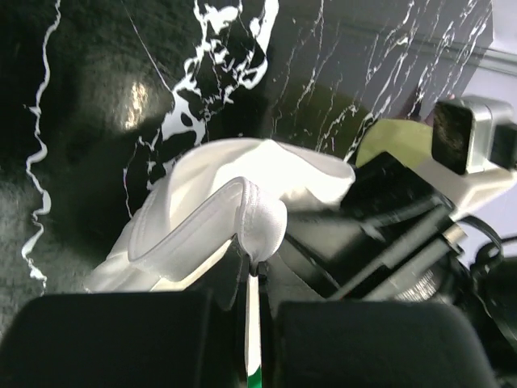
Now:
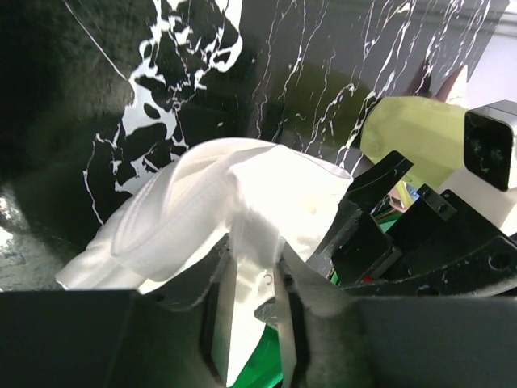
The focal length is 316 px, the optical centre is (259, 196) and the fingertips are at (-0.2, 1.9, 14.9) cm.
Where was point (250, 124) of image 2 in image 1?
[265, 136]
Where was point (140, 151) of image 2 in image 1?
[172, 154]
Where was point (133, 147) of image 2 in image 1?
[167, 150]
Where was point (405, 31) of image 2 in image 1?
[403, 61]
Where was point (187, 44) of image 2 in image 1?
[222, 64]
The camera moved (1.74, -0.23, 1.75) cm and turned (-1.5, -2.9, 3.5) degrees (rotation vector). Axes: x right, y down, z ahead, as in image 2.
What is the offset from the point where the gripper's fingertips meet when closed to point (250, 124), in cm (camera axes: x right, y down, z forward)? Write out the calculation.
In image 1: (265, 136)
Lens distortion: small
Without the rotation = (265, 136) rotated by (1.5, 2.9, -3.5) degrees = (277, 127)
Disparity in x = 277 - 250 = 27 px
Pixels from centre = 277 - 259 = 18 px
Depth = (focal length × move right - pixels from centre × move ahead) / disparity = (316 × 1.74 - 18 × 1.75) / 27 = (549.84 - 31.5) / 27 = 518.34 / 27 = 19.2 cm
Right of the camera = (x - centre x) × depth / focal length = (250 - 259) × 19.2 / 316 = -0.5 cm
Down from the camera = (y - centre y) × depth / focal length = (124 - 196) × 19.2 / 316 = -4.4 cm
From the fingertips = (right, down, depth) - fingertips = (-0.5, -4.4, 19.2) - (-0.2, 1.9, 14.9) = (-0.3, -6.3, 4.3) cm
Between the fingers? no
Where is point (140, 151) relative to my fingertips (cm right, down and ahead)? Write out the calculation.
In image 1: (172, 154)
Lens distortion: small
Without the rotation = (172, 154) rotated by (1.5, 2.9, -3.5) degrees = (186, 151)
Disparity in x = 186 - 140 = 46 px
Pixels from centre = 186 - 259 = -73 px
Depth = (focal length × move right - pixels from centre × move ahead) / disparity = (316 × 1.74 - (-73) × 1.75) / 46 = (549.84 - (-127.75)) / 46 = 677.59 / 46 = 14.7 cm
Right of the camera = (x - centre x) × depth / focal length = (140 - 259) × 14.7 / 316 = -5.5 cm
Down from the camera = (y - centre y) × depth / focal length = (151 - 196) × 14.7 / 316 = -2.1 cm
From the fingertips = (right, down, depth) - fingertips = (-5.5, -2.1, 14.7) - (-0.2, 1.9, 14.9) = (-5.3, -4.0, -0.2) cm
Between the fingers? no
